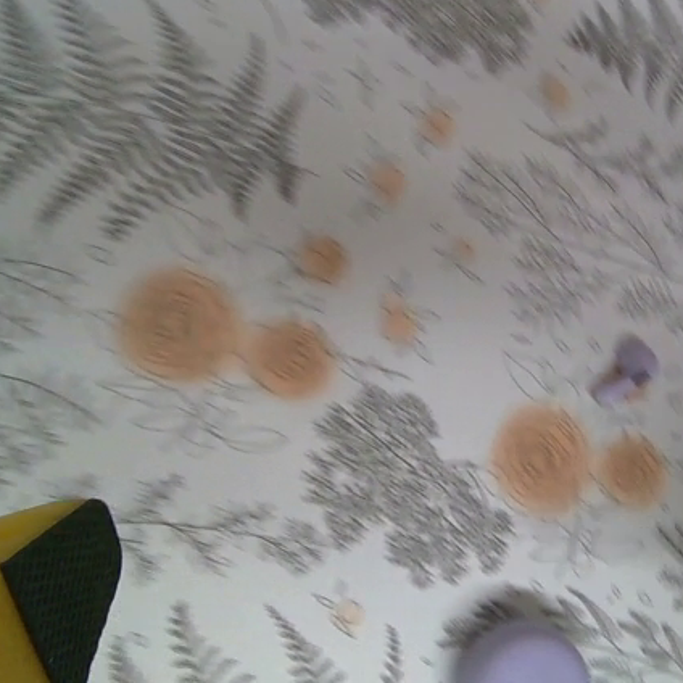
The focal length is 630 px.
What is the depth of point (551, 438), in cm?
25.2
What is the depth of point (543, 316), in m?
0.263
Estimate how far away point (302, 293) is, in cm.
23.6
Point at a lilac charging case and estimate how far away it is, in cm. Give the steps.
Position in the image: (521, 651)
Edges: (466, 650), (577, 650)
Size in pixels = 577 - 466 = 111 px
True size ≈ 3.9 cm
Depth = focal length · true size / size in pixels = 630 · 3.9 / 111 = 22.1 cm
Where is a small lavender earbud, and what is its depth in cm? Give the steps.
Position in the image: (635, 360)
Edges: (596, 401), (649, 347)
Size in pixels = √((649 - 596)² + (401 - 347)²) = 76 px
True size ≈ 3.2 cm
Depth = focal length · true size / size in pixels = 630 · 3.2 / 76 = 26.5 cm
